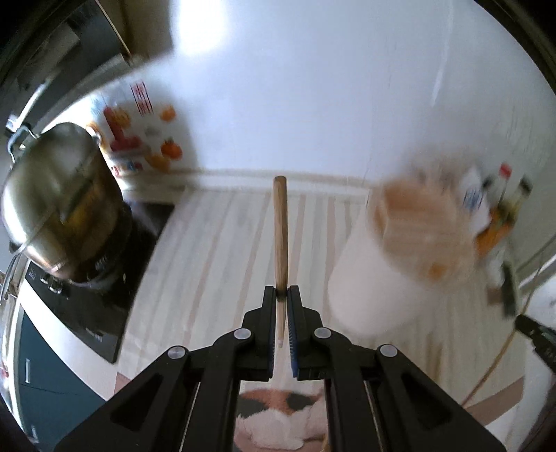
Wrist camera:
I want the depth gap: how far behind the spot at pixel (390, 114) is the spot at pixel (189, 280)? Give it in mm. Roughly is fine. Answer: 76
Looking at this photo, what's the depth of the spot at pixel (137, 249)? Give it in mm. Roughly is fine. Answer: 399
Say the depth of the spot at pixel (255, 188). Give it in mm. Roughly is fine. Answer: 476
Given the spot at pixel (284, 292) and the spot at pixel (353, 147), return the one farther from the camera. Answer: spot at pixel (353, 147)
